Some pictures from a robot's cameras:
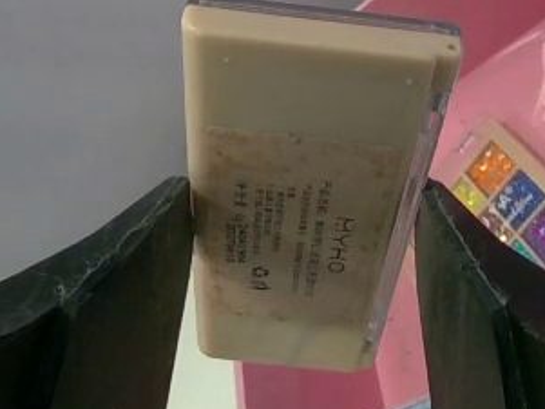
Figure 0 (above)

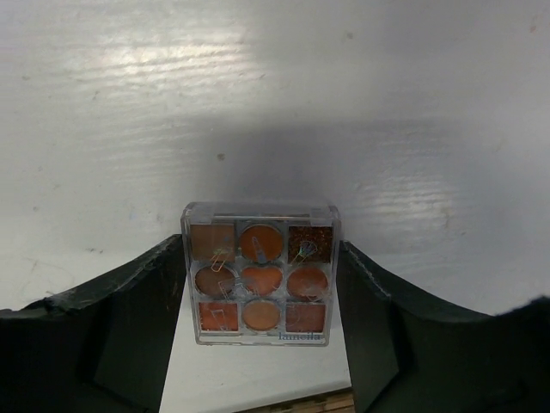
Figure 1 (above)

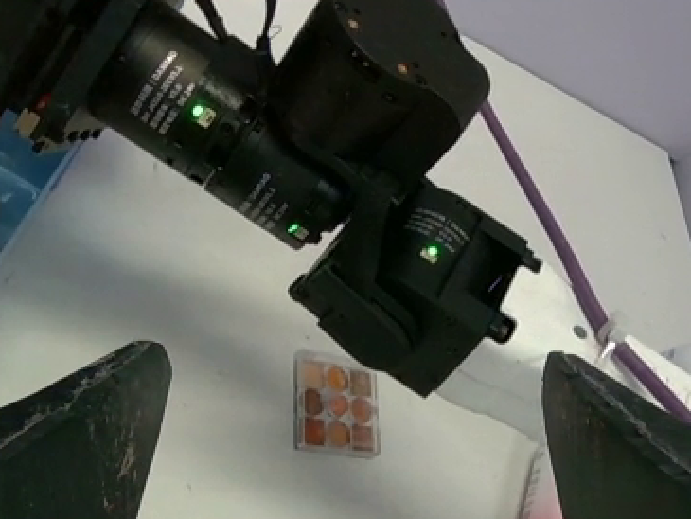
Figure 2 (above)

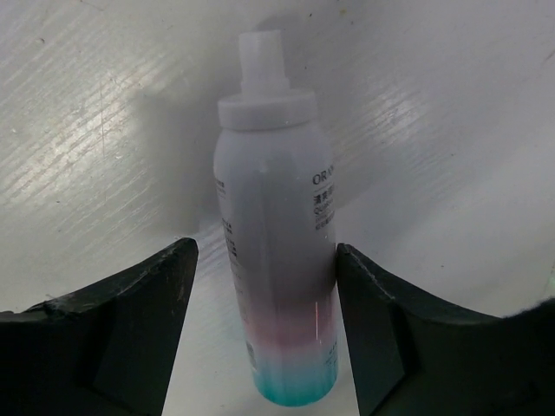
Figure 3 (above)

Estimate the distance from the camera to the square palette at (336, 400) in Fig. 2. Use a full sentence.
Seen from the camera, the square palette at (336, 400) in Fig. 2 lies at a depth of 0.536m.
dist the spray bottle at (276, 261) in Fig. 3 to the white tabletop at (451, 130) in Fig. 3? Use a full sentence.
The distance of the spray bottle at (276, 261) in Fig. 3 from the white tabletop at (451, 130) in Fig. 3 is about 0.105m.
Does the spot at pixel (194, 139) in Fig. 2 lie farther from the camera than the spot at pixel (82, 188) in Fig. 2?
no
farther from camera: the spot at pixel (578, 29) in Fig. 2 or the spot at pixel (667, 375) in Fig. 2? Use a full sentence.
In terms of distance to the camera, between the spot at pixel (578, 29) in Fig. 2 and the spot at pixel (667, 375) in Fig. 2 the larger belongs to the spot at pixel (578, 29) in Fig. 2.
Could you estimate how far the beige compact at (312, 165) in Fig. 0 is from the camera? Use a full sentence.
The estimated depth of the beige compact at (312, 165) in Fig. 0 from the camera is 0.130m.
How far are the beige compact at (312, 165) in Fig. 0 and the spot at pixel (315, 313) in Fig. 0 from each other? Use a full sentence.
Taking depth into account, the beige compact at (312, 165) in Fig. 0 and the spot at pixel (315, 313) in Fig. 0 are 0.045m apart.
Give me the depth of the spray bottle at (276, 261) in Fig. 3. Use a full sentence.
The distance between the camera and the spray bottle at (276, 261) in Fig. 3 comes out to 0.121m.
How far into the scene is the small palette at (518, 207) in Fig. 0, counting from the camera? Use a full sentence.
The small palette at (518, 207) in Fig. 0 sits 0.265m from the camera.
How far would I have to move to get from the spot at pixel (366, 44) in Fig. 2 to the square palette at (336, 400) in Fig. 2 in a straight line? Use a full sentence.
distance from the spot at pixel (366, 44) in Fig. 2 to the square palette at (336, 400) in Fig. 2 is roughly 0.337m
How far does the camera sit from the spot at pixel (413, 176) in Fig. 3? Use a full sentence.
The spot at pixel (413, 176) in Fig. 3 sits 0.165m from the camera.
